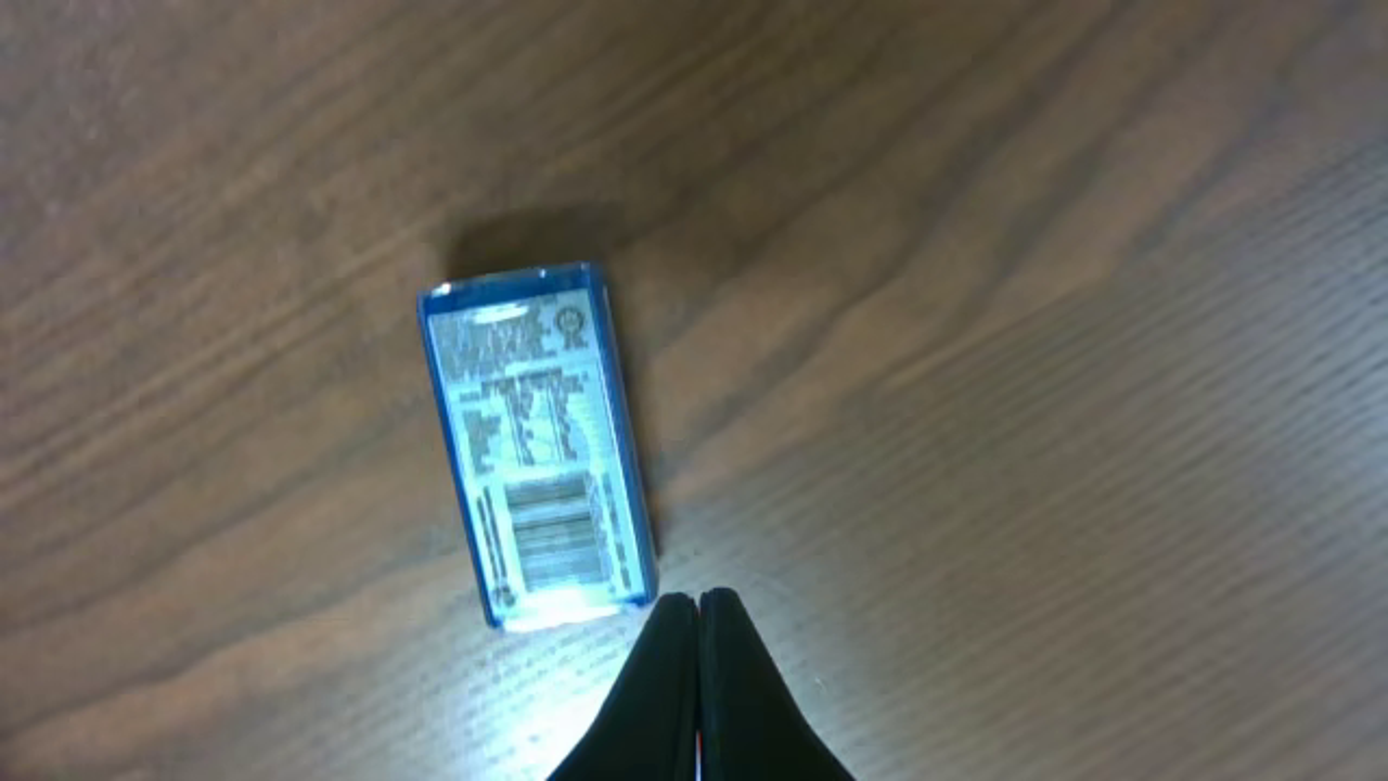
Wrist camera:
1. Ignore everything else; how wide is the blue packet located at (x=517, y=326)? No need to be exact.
About 4 cm.
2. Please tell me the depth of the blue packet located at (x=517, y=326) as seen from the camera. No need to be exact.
About 15 cm.
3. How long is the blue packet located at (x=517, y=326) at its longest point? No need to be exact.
About 8 cm.
